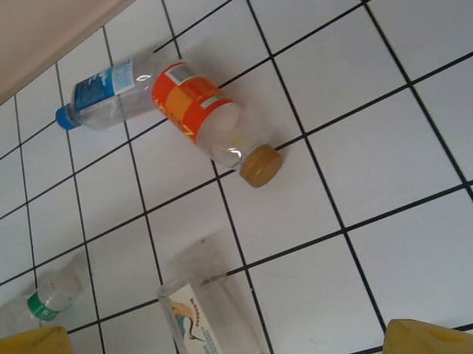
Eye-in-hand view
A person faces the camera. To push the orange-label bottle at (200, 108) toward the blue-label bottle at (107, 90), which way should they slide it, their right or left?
right
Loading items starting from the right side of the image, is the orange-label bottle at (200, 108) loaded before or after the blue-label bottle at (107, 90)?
before
